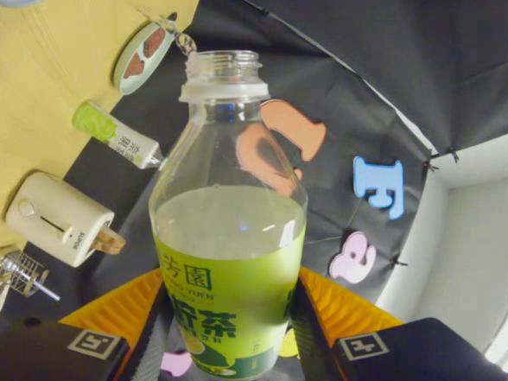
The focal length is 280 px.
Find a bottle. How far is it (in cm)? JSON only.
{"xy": [225, 204], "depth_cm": 9.2}
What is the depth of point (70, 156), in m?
0.746
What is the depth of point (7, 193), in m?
0.442
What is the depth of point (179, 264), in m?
0.095
